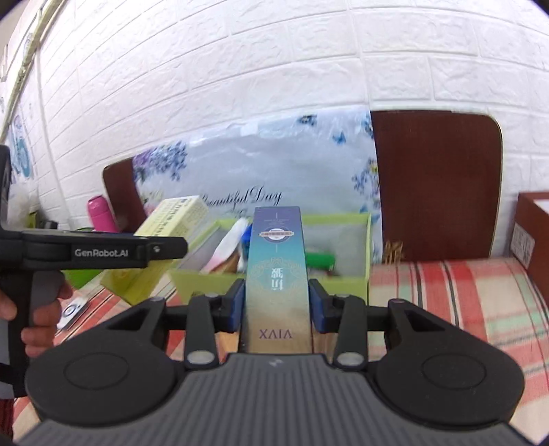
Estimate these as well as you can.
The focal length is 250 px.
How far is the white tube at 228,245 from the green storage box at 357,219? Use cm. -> 20.7
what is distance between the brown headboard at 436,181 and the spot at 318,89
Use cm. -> 22.5
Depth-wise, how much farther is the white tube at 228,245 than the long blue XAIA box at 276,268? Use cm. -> 27.1
